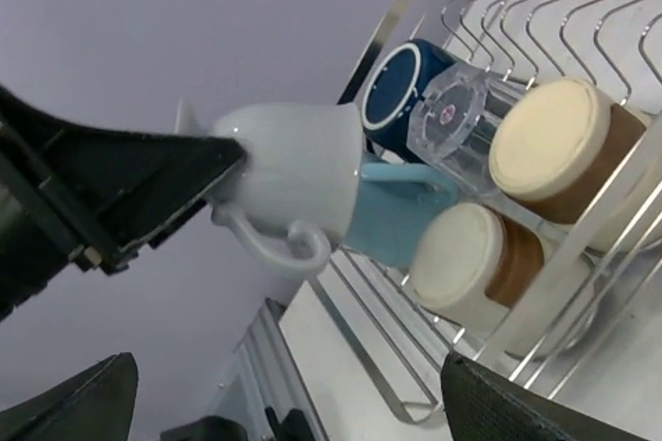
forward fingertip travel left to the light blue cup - 9.9 inches.
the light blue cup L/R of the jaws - Right.
